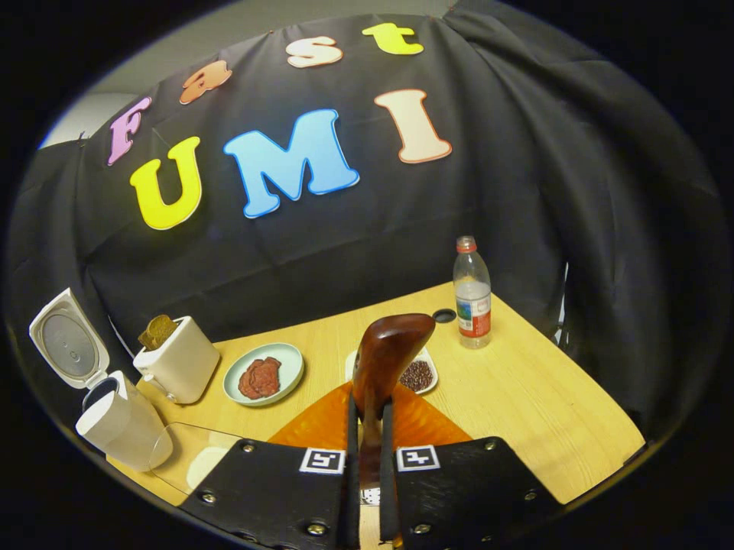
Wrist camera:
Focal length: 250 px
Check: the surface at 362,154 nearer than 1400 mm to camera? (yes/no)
Yes
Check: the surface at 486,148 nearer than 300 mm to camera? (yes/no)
No
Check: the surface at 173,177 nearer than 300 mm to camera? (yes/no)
No
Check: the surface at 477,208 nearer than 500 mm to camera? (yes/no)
No
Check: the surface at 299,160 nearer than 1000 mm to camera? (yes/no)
Yes
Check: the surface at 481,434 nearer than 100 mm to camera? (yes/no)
No
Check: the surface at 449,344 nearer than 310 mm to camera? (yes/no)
No
